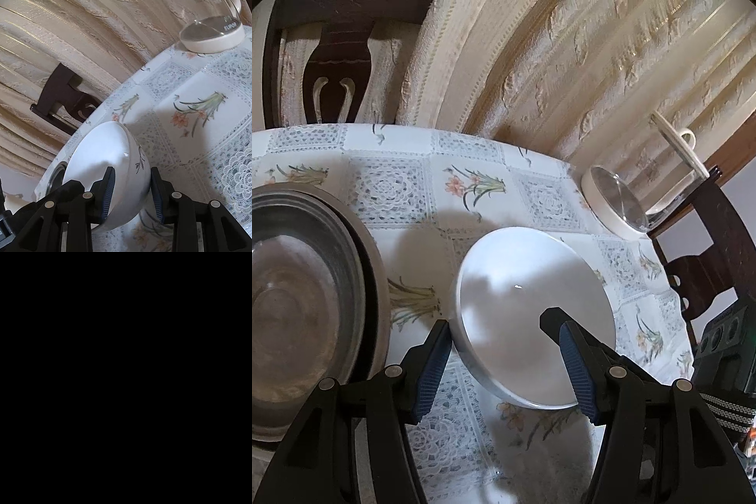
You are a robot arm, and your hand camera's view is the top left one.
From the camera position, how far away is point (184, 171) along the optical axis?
0.121 meters

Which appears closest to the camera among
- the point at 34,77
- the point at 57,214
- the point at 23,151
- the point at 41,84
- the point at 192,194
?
the point at 57,214

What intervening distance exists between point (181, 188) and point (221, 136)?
6.8 cm

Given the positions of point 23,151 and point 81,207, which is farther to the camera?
point 23,151

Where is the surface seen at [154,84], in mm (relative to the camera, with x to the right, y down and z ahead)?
(54, -81, 239)

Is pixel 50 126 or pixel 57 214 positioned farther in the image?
pixel 50 126

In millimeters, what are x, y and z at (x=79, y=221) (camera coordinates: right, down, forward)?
(-25, 49, 52)

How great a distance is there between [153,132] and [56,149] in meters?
0.727

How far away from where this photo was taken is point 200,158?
11.4cm

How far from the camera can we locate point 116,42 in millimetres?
434

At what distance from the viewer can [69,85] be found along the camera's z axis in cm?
55.2

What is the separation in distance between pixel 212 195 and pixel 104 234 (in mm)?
155

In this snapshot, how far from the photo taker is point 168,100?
0.621 feet

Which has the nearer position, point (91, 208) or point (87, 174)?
point (91, 208)

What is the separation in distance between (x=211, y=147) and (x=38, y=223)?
0.156m

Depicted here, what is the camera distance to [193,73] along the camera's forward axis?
0.590 ft

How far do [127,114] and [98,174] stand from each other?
5.10 inches

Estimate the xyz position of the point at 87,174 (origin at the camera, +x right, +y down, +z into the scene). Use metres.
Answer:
(-0.052, 0.064, 0.162)

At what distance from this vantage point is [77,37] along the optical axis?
13.62 inches

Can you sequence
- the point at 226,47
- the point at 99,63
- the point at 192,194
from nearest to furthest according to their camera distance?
the point at 192,194, the point at 226,47, the point at 99,63

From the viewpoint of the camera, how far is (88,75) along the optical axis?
446mm

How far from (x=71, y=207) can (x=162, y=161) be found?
0.375 feet

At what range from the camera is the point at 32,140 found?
2.107ft
